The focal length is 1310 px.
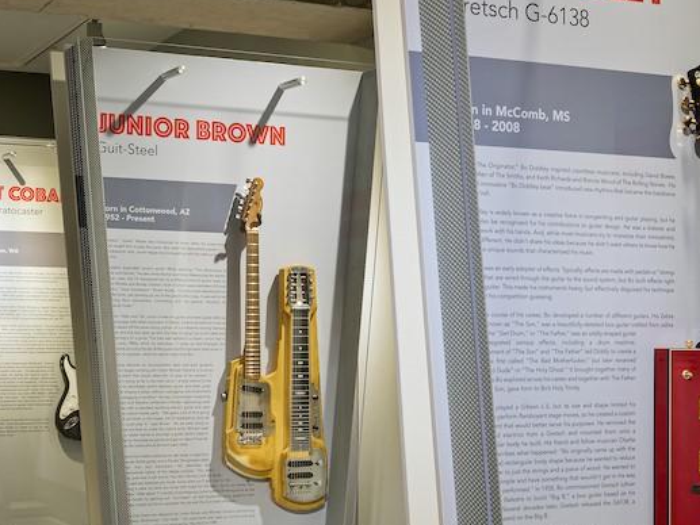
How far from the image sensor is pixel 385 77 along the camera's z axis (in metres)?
1.77

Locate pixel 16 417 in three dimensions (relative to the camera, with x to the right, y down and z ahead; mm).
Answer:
(-1450, 676, 5775)

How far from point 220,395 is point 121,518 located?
1.35 feet

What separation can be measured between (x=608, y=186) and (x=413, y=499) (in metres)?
0.49

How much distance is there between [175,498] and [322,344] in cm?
59

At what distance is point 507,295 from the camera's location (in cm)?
162

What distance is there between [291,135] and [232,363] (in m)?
0.66

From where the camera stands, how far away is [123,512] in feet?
11.4

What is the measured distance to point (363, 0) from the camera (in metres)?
3.96

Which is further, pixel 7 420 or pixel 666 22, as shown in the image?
pixel 7 420

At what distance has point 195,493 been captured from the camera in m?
3.56

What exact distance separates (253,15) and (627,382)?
254 centimetres

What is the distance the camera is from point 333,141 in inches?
147

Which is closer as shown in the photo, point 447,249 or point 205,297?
point 447,249

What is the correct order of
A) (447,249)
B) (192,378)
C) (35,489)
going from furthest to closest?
(35,489) > (192,378) > (447,249)

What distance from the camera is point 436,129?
164cm

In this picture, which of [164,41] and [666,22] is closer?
[666,22]

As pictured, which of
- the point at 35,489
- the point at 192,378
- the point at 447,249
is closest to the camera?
the point at 447,249

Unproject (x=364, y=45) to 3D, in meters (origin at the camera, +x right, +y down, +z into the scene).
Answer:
(0.05, -0.69, 4.17)

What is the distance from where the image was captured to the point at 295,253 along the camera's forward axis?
3.67m

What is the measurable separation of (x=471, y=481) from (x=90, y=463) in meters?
2.76

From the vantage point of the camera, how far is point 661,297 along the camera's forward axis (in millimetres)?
1733

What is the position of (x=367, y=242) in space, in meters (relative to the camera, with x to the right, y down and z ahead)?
(0.05, -0.06, 3.71)
